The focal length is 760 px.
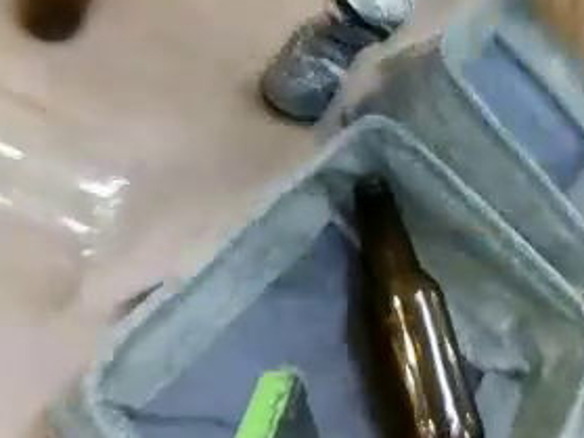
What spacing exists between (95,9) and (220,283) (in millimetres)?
227

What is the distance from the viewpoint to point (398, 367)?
45.5 cm

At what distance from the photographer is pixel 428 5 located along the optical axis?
722mm

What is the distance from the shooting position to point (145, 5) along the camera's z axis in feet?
1.810

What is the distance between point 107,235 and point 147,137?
3.19 inches

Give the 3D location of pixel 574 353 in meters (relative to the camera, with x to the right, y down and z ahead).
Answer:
(0.189, 0.093, 0.483)

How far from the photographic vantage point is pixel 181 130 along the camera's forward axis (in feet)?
1.675

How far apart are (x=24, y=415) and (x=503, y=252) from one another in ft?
1.027

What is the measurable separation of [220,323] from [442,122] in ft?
0.682

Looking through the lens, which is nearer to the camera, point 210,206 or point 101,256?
point 101,256

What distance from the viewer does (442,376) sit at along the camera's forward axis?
1.478 ft

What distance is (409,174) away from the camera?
497mm

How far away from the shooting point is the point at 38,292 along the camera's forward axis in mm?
411

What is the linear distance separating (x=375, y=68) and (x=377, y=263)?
8.51 inches

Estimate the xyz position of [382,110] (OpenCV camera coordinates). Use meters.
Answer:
(0.067, -0.081, 0.562)

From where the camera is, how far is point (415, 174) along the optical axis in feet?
1.620

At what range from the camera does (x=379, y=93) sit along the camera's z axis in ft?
1.878

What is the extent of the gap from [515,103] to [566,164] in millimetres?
76

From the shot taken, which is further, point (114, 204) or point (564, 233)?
point (564, 233)

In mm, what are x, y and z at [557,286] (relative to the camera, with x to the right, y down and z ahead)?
(174, 46, 478)
